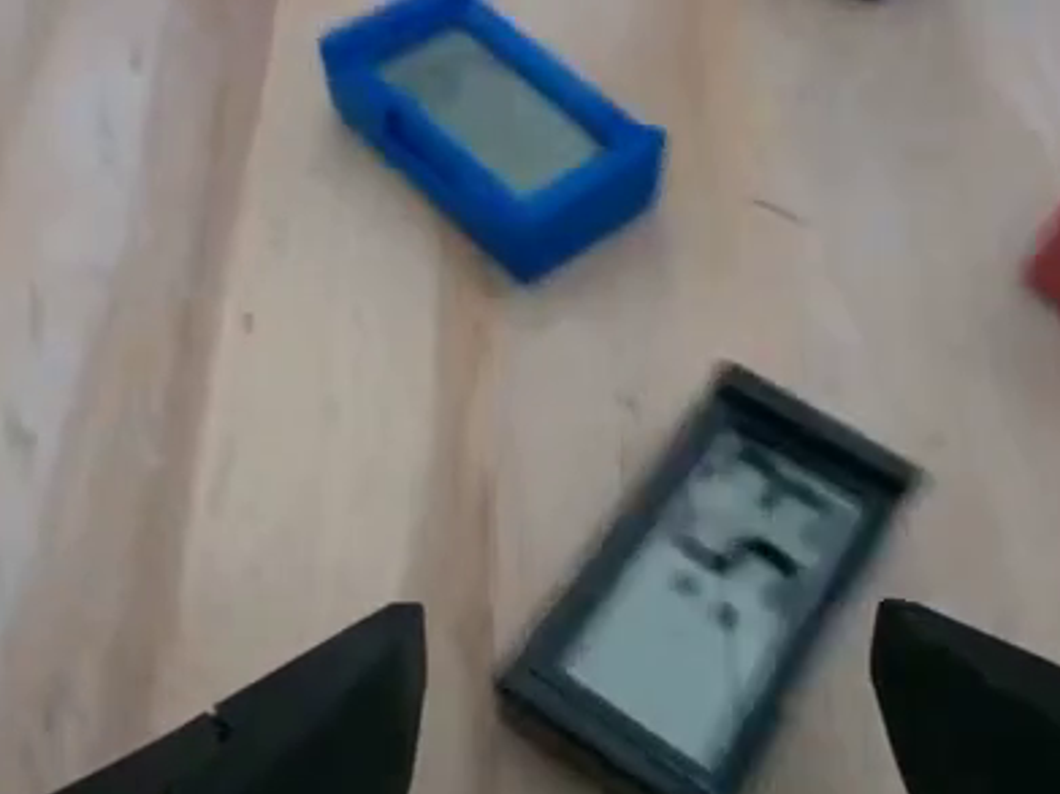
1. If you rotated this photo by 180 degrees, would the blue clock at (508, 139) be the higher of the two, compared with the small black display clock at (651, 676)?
no
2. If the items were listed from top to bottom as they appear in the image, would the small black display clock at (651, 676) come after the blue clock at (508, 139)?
yes
